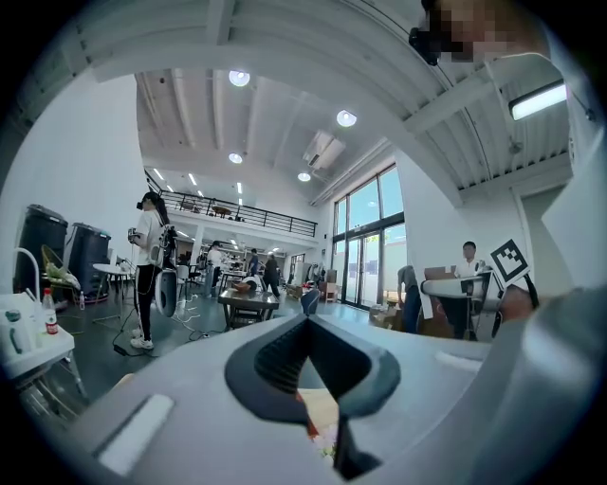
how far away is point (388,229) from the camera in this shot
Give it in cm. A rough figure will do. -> 368 cm
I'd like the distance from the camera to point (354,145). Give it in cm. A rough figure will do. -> 447 cm
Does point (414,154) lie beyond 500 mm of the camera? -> yes
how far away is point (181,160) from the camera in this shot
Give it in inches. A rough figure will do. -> 199 in
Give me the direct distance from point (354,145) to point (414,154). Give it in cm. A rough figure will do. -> 424 cm
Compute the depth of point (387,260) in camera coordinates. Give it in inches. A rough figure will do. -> 140 in
